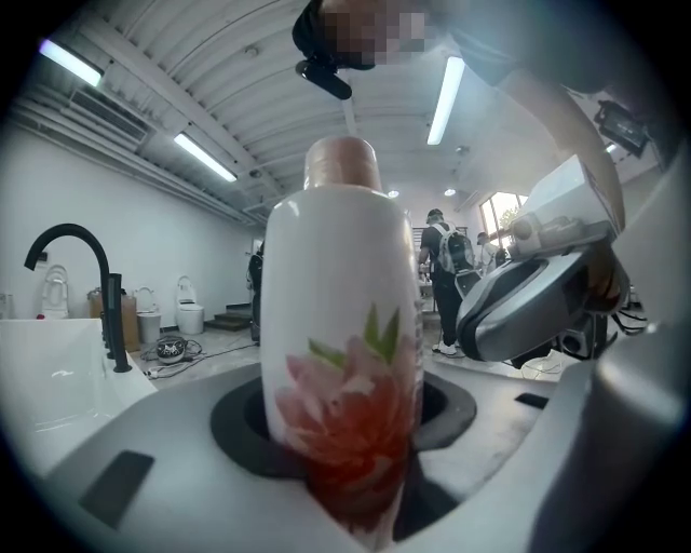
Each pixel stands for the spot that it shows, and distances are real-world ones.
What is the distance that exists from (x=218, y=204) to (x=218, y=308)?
241.2 centimetres

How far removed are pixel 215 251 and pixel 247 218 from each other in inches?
46.26

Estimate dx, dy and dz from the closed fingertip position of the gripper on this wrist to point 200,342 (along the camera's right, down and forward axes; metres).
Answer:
(-2.191, 0.933, 1.773)

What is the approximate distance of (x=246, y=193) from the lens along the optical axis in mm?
3004

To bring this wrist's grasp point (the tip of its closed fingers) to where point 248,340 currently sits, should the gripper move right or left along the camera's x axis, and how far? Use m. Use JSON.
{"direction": "left", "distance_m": 1.544}

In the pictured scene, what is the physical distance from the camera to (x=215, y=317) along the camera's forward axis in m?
3.22

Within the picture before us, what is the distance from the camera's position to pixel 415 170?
2.74m

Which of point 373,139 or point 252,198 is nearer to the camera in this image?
point 373,139

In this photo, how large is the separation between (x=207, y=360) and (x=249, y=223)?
3.68 metres

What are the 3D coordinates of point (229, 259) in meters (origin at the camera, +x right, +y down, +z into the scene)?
(-3.013, -0.464, 3.722)

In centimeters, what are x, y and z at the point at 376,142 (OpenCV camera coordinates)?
(48.8, -214.4, 212.3)

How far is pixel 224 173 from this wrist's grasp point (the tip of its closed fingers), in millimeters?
3231

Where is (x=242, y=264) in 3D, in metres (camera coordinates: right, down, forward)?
(-2.943, -0.386, 4.219)

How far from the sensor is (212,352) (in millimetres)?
1650

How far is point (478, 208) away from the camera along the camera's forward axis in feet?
14.35

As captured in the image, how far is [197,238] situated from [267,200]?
1.76 m

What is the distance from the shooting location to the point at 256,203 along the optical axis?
344.8cm

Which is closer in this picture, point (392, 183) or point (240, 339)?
point (240, 339)

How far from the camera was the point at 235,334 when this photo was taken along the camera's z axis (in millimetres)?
2590

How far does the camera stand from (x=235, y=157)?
1.92m

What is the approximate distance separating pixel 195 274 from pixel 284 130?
127.43 inches

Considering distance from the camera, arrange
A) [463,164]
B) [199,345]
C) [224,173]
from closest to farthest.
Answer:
1. [199,345]
2. [224,173]
3. [463,164]

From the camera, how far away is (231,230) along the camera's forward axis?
12.256ft

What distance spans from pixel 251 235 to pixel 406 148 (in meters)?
4.62

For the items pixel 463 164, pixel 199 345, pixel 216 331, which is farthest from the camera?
pixel 216 331

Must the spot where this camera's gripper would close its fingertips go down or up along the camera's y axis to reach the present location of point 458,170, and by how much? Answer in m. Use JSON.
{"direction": "up", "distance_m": 2.157}

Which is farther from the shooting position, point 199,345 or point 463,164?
point 463,164
